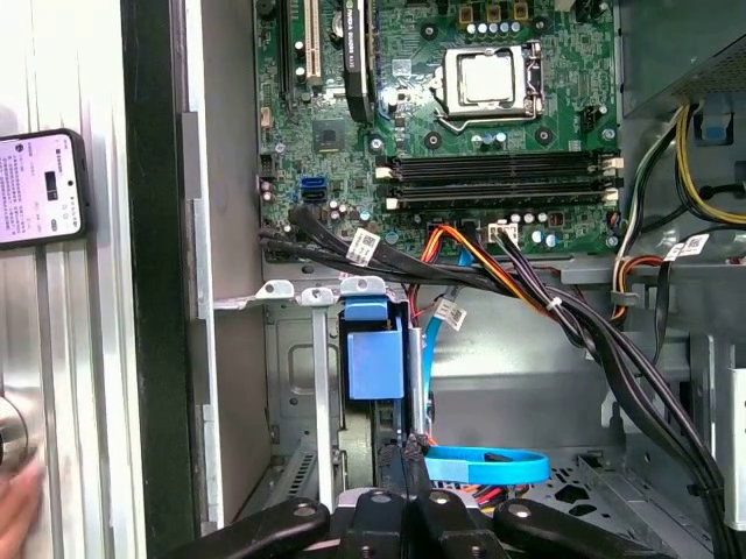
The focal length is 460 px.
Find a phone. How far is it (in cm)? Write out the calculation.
Location: (42, 163)
Opposite edges: (43, 132), (43, 242)
Size in the image = 242 - 132 = 110 px
Actual size ≈ 7.9 cm
Distance from the camera = focal length · actual size / size in the image = 460 · 7.9 / 110 = 33.0 cm
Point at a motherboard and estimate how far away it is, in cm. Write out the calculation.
Location: (415, 115)
Opposite edges: (259, 127), (617, 127)
Size in the image = 617 - 259 = 358 px
Actual size ≈ 24.3 cm
Distance from the camera = focal length · actual size / size in the image = 460 · 24.3 / 358 = 31.2 cm
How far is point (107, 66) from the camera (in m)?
0.338
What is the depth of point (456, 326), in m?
0.274
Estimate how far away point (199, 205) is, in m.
0.169
